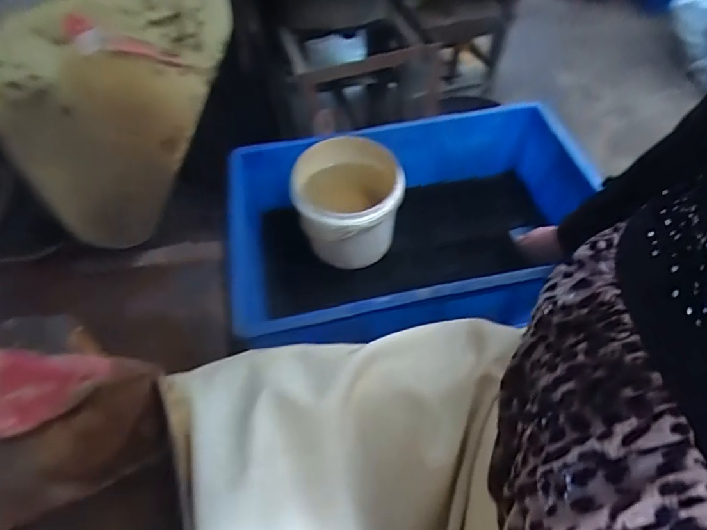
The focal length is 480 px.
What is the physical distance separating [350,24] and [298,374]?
130.1 cm

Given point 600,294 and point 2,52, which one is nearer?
point 600,294

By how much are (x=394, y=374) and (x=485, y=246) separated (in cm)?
47.2

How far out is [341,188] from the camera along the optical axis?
0.834 meters

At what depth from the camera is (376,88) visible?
6.537 feet

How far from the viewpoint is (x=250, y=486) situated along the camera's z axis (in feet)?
1.242

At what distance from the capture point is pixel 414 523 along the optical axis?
39.4 cm

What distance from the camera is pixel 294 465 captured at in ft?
1.285

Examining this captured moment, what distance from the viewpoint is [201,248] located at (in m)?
1.511

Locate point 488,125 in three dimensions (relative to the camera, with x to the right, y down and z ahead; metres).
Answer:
(0.230, -0.237, 0.820)

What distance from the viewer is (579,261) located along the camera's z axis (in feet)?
0.839

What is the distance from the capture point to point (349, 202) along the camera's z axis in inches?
34.32

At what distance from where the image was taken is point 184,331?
5.017 ft

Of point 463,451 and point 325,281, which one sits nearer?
point 463,451

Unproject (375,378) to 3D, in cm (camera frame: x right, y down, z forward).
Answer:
(2.0, 10.1, 42.7)

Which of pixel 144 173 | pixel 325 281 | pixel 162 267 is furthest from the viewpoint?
pixel 162 267

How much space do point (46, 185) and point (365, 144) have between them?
0.975 meters

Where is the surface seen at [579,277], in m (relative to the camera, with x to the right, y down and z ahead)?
(0.117, 0.006, 0.249)

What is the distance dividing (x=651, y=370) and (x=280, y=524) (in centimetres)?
29.8

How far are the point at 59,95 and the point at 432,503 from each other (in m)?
1.138

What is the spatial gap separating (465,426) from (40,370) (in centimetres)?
37.5

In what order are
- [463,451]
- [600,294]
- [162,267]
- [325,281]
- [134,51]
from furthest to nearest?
[162,267]
[134,51]
[325,281]
[463,451]
[600,294]

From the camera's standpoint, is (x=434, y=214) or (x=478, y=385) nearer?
(x=478, y=385)
